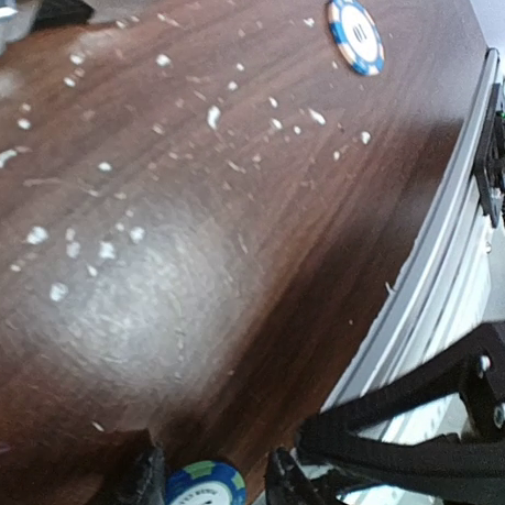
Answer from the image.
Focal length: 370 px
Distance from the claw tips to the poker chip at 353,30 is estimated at 0.175 metres.
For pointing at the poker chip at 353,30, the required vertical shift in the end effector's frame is up.
